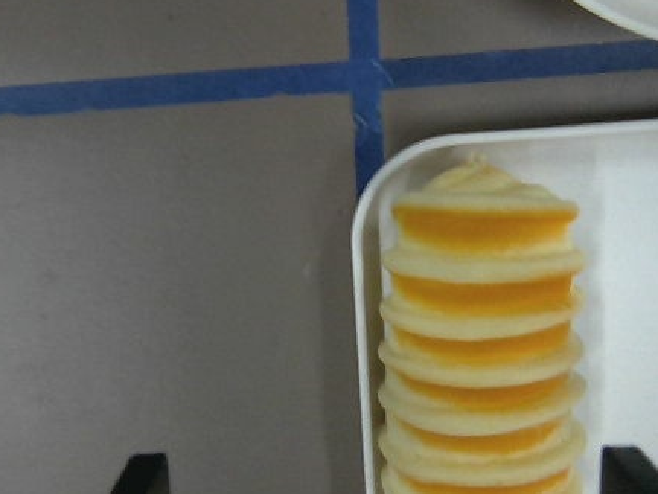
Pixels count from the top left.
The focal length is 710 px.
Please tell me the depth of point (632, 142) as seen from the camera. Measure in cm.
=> Roughly 24.1 cm.
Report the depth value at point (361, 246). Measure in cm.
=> Roughly 23.6 cm.
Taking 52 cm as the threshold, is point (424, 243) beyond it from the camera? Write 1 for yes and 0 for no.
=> 0
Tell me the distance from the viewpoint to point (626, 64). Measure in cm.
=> Roughly 23.6 cm.
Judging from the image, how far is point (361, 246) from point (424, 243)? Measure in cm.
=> Roughly 2.8 cm.
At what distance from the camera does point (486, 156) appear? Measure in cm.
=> Roughly 23.5 cm.
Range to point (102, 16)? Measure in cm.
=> Roughly 21.8 cm.
